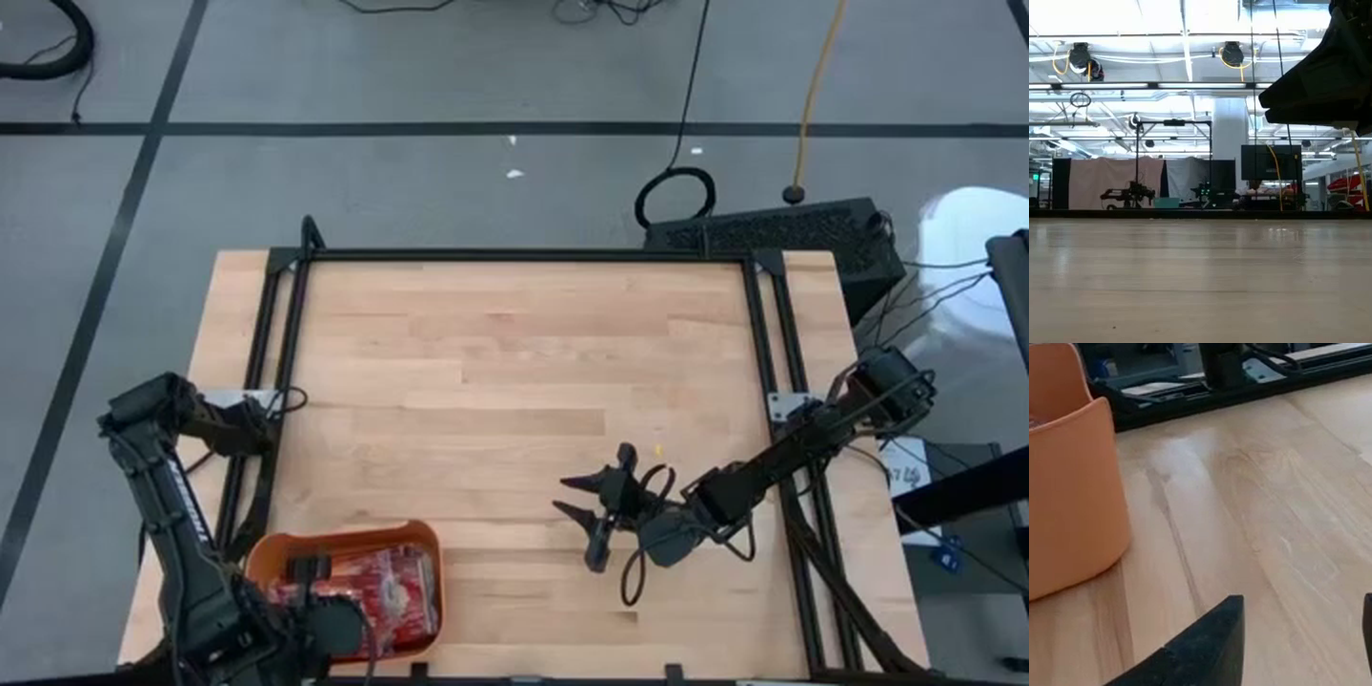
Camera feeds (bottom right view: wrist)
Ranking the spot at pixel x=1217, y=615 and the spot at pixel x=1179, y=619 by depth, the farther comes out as the spot at pixel x=1179, y=619.
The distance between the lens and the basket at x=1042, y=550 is 0.277 m.
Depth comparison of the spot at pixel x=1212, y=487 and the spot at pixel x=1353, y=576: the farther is the spot at pixel x=1212, y=487.
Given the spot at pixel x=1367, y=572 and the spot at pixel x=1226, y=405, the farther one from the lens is the spot at pixel x=1226, y=405.
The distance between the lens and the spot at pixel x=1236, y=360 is 0.545 m.
